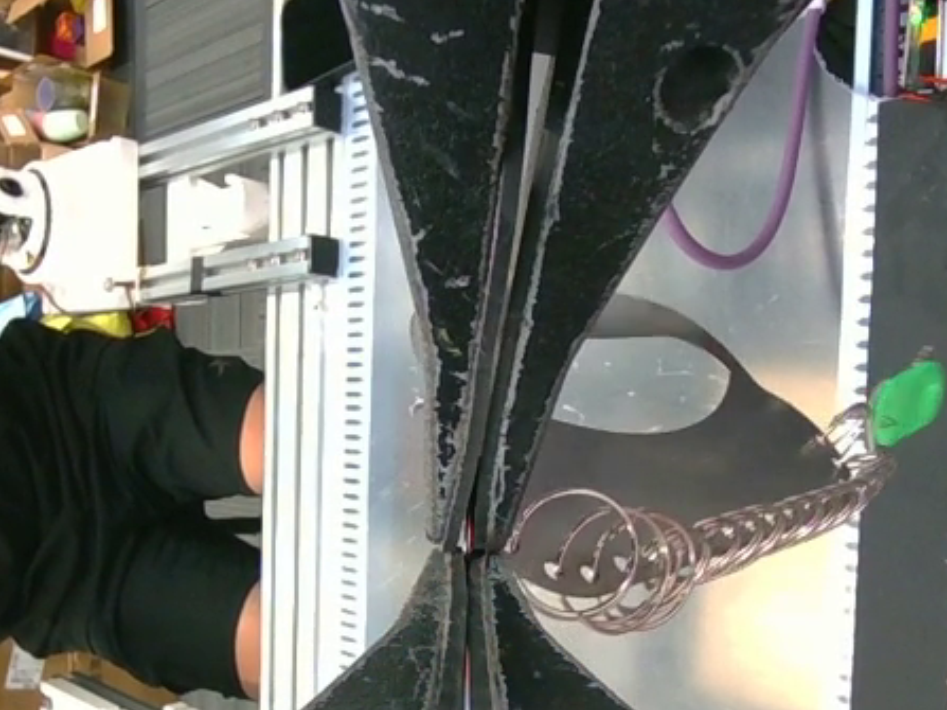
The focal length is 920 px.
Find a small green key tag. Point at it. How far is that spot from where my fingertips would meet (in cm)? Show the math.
Where the fingertips would meet: at (466, 566), depth: about 14.9 cm
Small green key tag: at (909, 397), depth: about 42.7 cm
Ahead = object depth - fingertip depth = 42.7 - 14.9 = 27.8 cm
Right of the fingertips: about 20.4 cm
Down from the fingertips: about -4.6 cm
Total distance = sqrt(ahead^2 + right^2 + down^2) = sqrt(27.8^2 + 20.4^2 + (-4.6)^2) = 34.8 cm
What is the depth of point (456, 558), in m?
0.135
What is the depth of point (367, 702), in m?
0.084
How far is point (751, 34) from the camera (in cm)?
8.1
